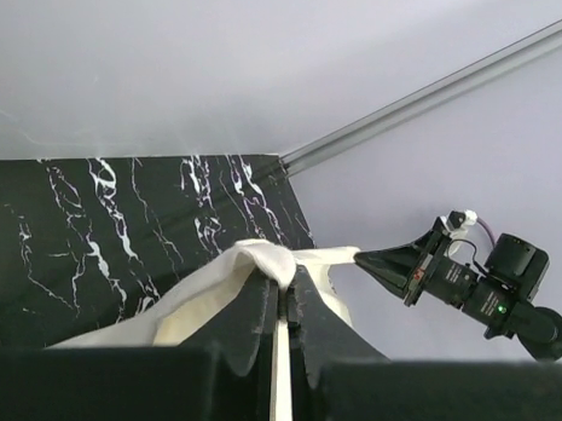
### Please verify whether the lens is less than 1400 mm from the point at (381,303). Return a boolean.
true

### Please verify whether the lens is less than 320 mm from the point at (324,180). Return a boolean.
false

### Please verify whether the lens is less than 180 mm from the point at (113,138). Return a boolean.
false

